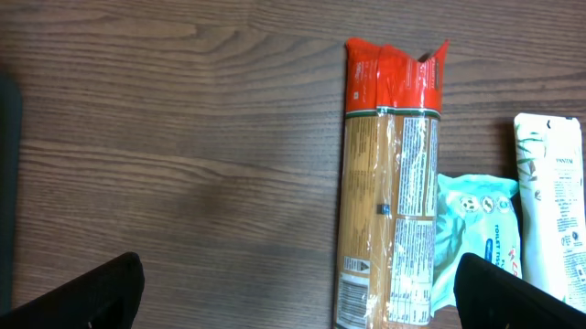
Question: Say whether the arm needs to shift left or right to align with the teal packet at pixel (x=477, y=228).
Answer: right

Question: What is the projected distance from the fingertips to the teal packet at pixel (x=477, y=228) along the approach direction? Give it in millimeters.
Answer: 123 mm

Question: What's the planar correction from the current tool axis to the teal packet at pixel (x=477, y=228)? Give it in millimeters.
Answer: right by 150 mm / down by 79 mm

